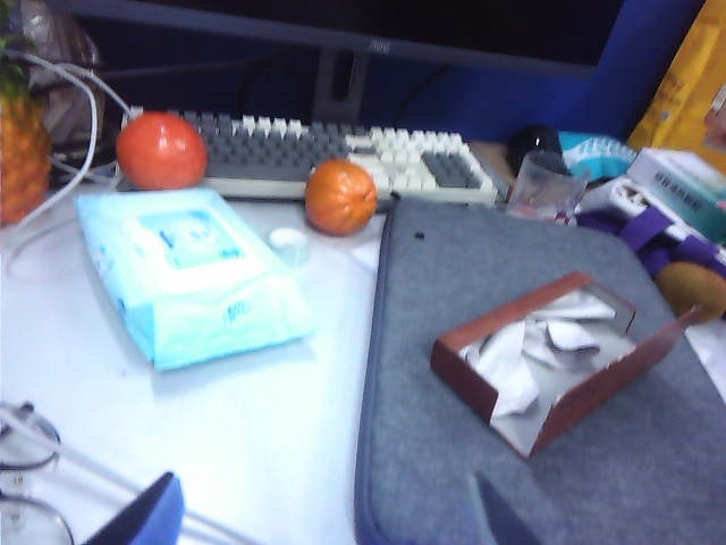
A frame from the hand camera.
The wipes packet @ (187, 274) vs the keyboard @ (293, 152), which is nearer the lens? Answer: In this photo, of the wipes packet @ (187, 274) and the keyboard @ (293, 152), the one closer to the camera is the wipes packet.
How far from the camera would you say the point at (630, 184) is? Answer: The z-distance from the camera to the point at (630, 184) is 638mm.
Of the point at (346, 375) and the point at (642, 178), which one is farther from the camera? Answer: Out of the point at (642, 178) and the point at (346, 375), the one further from the camera is the point at (642, 178).
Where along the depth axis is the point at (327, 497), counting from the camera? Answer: The point at (327, 497) appears at a camera distance of 299mm.
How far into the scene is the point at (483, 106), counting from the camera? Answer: The depth of the point at (483, 106) is 786mm.
